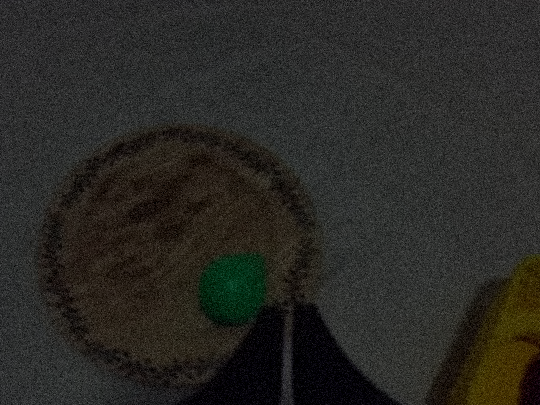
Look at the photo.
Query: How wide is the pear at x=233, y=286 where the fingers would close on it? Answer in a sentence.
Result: The breadth of the pear at x=233, y=286 is about 6.2 cm.
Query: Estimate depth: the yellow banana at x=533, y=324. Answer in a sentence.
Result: From where the picture was taken, the yellow banana at x=533, y=324 is about 45.5 cm away.
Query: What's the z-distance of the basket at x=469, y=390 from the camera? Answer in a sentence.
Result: From where the picture was taken, the basket at x=469, y=390 is about 35.7 cm away.
